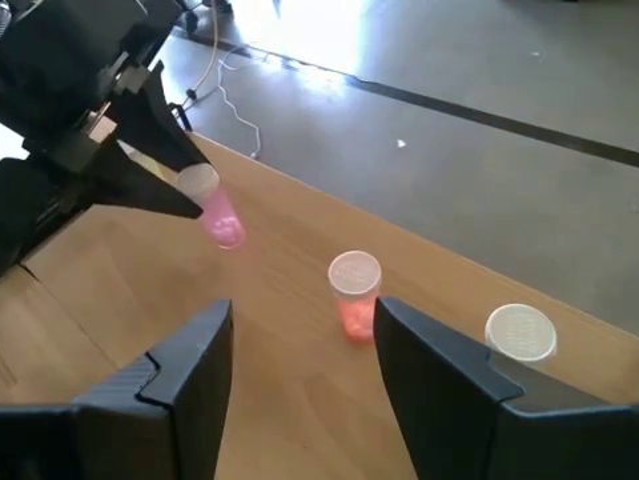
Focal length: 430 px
[request] Would the pink medicine bottle at column 218, row 218 have to move leftward in the picture to reach its centre?
[reply] no
[request] In a left-right flipped copy of this picture, which side would the red-orange bottle at column 353, row 294 be on relative to the pink medicine bottle at column 218, row 218, right or left?
[reply] left
